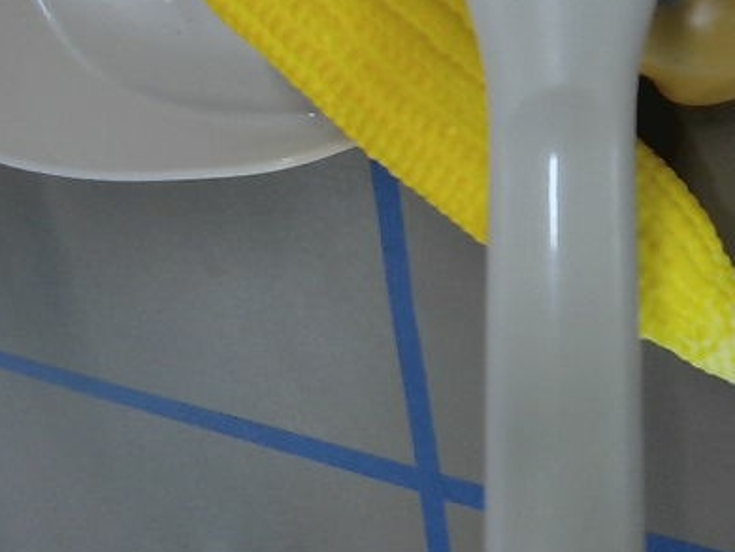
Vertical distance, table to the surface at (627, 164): 3.0 in.
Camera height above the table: 7.9 in.
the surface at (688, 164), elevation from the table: 0.0 in.
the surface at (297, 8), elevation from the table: 1.9 in.
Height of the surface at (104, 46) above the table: 0.6 in.
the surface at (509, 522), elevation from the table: 4.1 in.
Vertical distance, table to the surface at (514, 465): 4.0 in.
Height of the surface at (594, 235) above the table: 3.4 in.
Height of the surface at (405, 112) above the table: 2.0 in.
